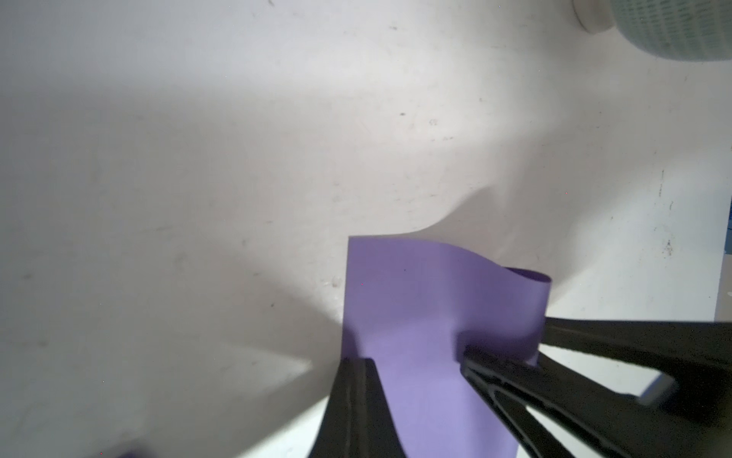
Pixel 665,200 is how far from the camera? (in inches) 8.6 in
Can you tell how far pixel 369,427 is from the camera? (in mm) 65 mm
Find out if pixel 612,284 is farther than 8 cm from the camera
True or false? True
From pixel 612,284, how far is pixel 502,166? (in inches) 6.1 in
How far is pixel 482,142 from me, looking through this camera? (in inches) 4.4 in
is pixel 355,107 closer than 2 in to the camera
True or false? False
